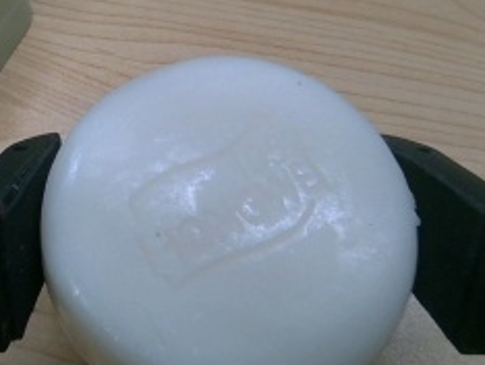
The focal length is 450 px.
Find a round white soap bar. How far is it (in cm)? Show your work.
Pixel: (229, 220)
Opposite edges: (44, 227), (415, 227)
Apparent size = 415 - 44 = 371 px
Real size: about 5.9 cm
Distance = focal length * real size / apparent size = 450 * 5.9 / 371 = 7.2 cm
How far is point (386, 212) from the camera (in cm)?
7.0
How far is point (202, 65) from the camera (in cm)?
8.4
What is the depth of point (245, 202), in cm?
6.9
